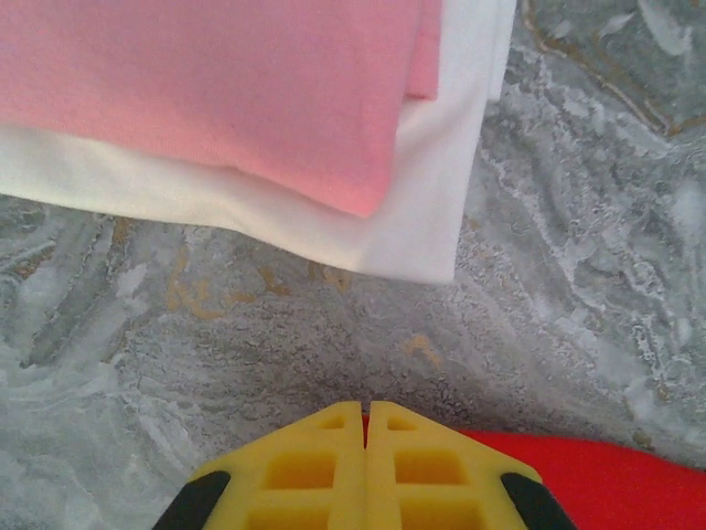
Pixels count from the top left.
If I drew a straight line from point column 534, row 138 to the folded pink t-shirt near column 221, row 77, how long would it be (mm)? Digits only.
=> 109
